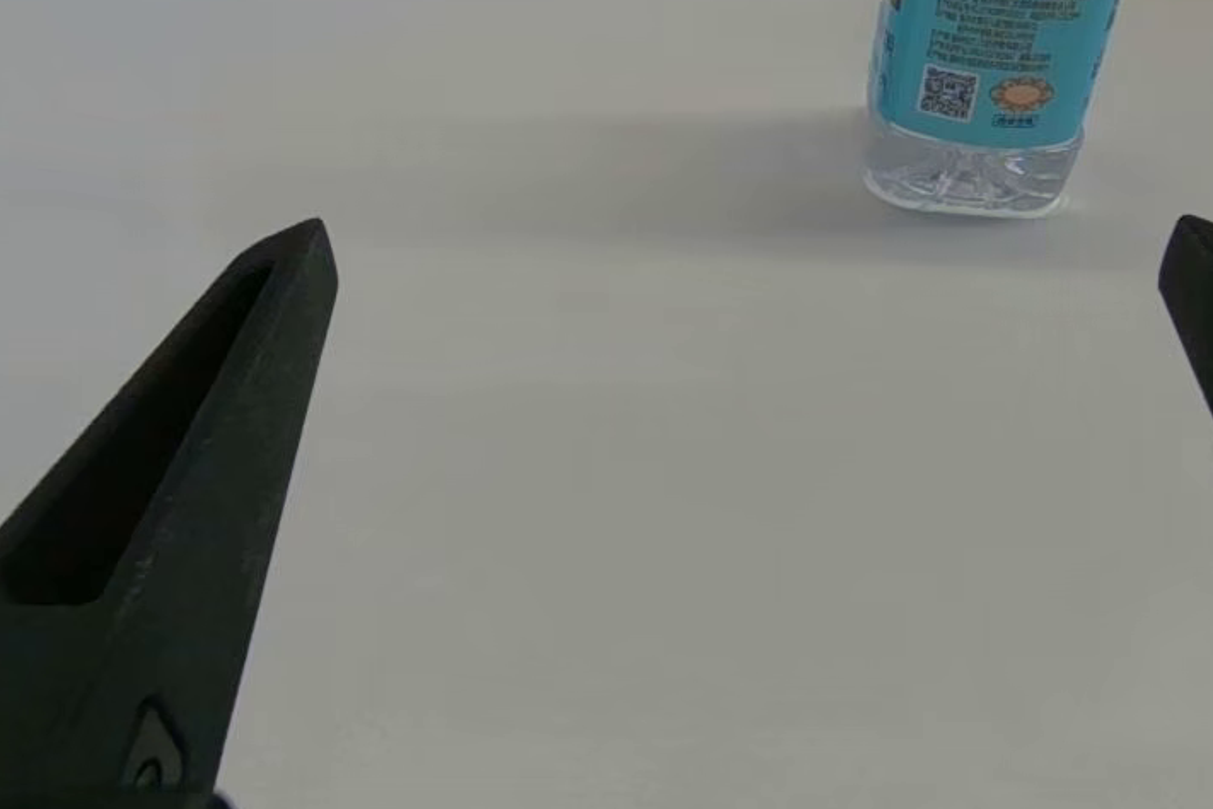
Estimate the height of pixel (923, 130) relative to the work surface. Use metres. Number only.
0.025
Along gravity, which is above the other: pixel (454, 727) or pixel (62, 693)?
pixel (62, 693)
